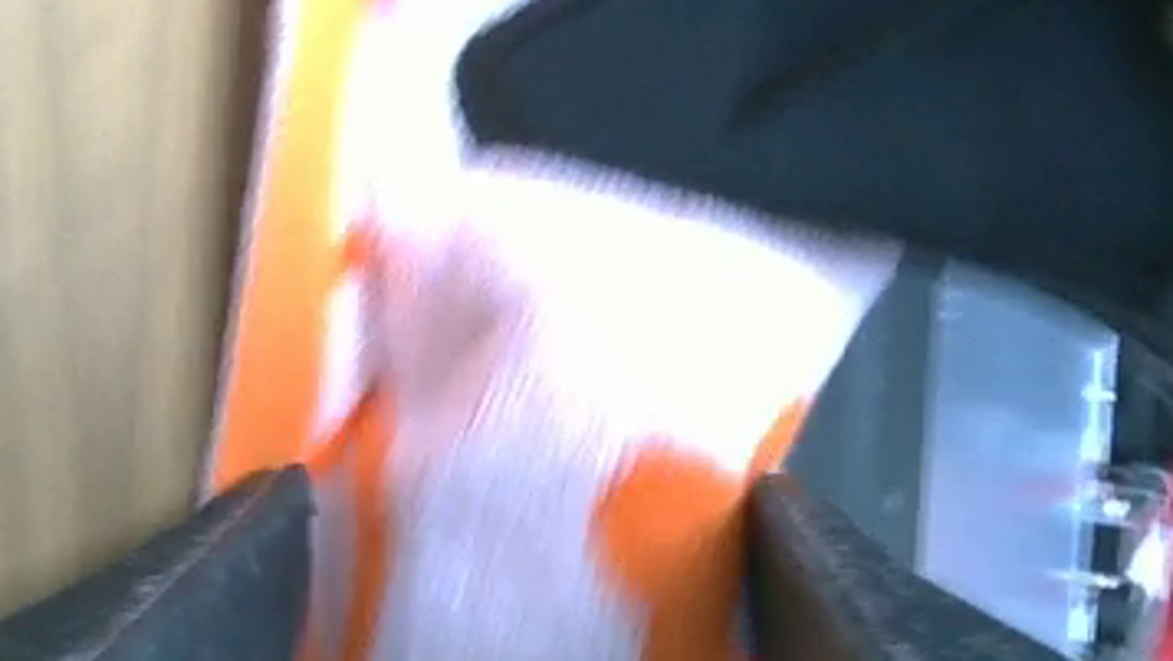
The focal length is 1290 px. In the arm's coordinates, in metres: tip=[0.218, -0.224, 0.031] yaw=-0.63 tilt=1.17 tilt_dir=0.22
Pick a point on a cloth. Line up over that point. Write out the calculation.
Cloth: at (537, 369)
Where the gripper would land: (514, 497)
Error right in the image ~ -0.007 m
Error up in the image ~ 0.016 m
Image right, in the arm's axes = (cos(yaw), sin(yaw)) = (cos(-0.63), sin(-0.63)) = (0.808, -0.589)
Image up, in the arm's axes = (-sin(yaw), cos(yaw)) = (0.589, 0.808)
Move = error right * image right + error up * image up = -0.007 * (0.808, -0.589) + 0.016 * (0.589, 0.808) = (0.004, 0.017) m
Target = tip + move = (0.218, -0.224) + (0.004, 0.017) = (0.222, -0.207) m
Distance to move = sqrt(0.004**2 + 0.017**2) = 0.017 m
Lined up to begin with (within 0.02 m)? 0.017 < 0.02, so yes
